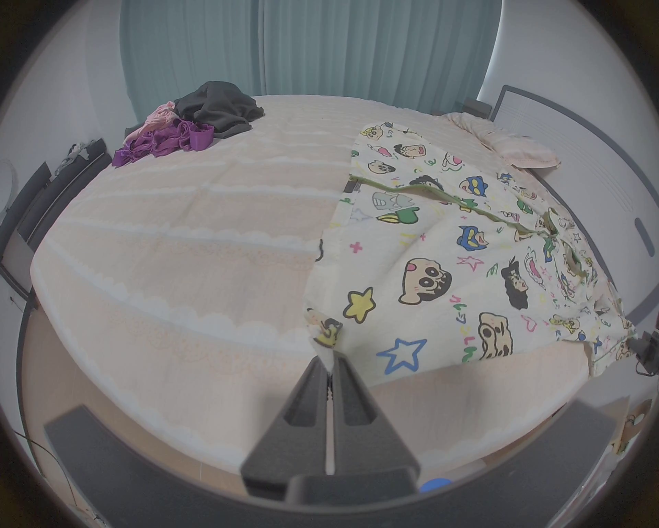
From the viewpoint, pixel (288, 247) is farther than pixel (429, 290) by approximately 3.5 centimetres.
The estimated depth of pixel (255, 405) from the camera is 7.7 centimetres.
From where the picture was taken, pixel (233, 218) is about 15.9 centimetres away.
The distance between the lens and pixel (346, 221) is 16.3 centimetres.
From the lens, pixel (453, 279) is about 11.3 centimetres away.
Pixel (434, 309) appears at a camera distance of 9.8 centimetres.
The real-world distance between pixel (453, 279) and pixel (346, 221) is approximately 10.3 centimetres.
